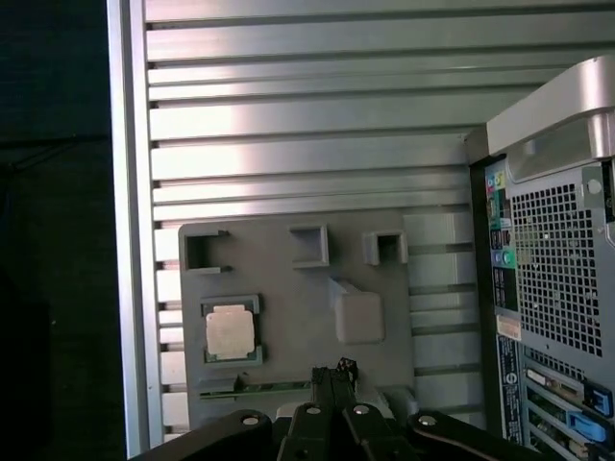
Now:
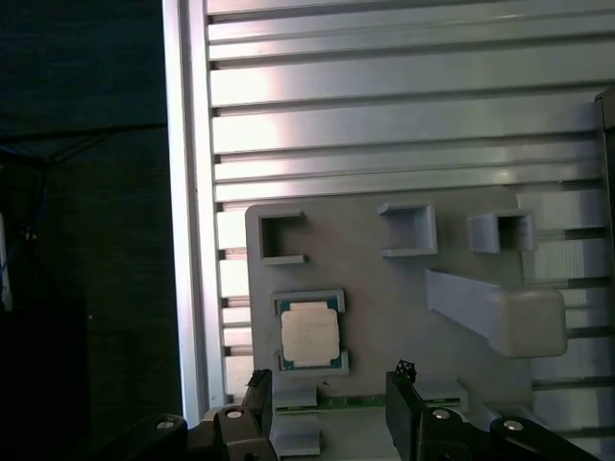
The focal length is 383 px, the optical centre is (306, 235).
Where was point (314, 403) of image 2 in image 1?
[231, 389]
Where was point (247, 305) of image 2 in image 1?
[180, 309]
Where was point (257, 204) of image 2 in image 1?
[189, 222]
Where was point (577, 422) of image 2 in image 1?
[452, 401]
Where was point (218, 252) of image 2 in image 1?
[156, 263]
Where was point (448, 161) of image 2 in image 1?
[349, 188]
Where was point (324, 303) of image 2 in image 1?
[242, 306]
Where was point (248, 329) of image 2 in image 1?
[180, 329]
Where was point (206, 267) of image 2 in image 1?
[145, 276]
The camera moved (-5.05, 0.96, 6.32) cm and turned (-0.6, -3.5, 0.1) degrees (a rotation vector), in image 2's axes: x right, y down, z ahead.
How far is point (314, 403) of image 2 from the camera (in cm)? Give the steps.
Same point in image 1: (231, 389)
Lens distortion: small
Without the rotation = (231, 389) rotated by (0.6, 3.5, -0.1) degrees = (256, 383)
Disparity in x = 256 − 314 = -58 px
Pixels from centre = 256 − 306 = -50 px
Depth = (focal length × move right − pixels from centre × move ahead) ÷ disparity = (383 × (-5.05) − (-50) × 6.32) ÷ (-58) = (-1934.15 − (-316)) ÷ (-58) = -1618.15 ÷ (-58) = 27.9 cm
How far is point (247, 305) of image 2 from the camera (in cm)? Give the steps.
Same point in image 1: (180, 309)
Lens distortion: small
Without the rotation = (180, 309) rotated by (0.6, 3.5, -0.1) degrees = (206, 304)
Disparity in x = 206 − 247 = -41 px
Pixels from centre = 206 − 306 = -100 px
Depth = (focal length × move right − pixels from centre × move ahead) ÷ disparity = (383 × (-5.05) − (-100) × 6.32) ÷ (-41) = (-1934.15 − (-632)) ÷ (-41) = -1302.15 ÷ (-41) = 31.8 cm
